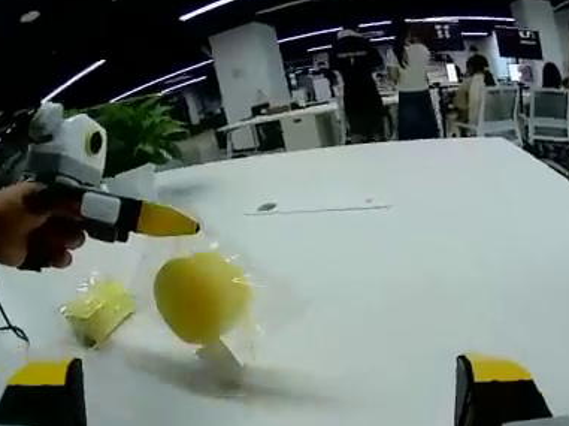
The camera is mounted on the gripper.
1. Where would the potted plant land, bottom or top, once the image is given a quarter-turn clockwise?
top
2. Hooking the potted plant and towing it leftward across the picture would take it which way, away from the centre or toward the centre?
away from the centre
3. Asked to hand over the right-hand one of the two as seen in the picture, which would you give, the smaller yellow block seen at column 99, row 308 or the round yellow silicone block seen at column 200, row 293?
the round yellow silicone block
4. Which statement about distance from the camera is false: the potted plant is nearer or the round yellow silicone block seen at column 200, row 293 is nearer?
the potted plant is nearer
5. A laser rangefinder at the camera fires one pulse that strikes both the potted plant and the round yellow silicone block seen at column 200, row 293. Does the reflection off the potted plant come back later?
yes
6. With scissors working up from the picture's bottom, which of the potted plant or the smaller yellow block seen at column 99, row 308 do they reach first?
the smaller yellow block
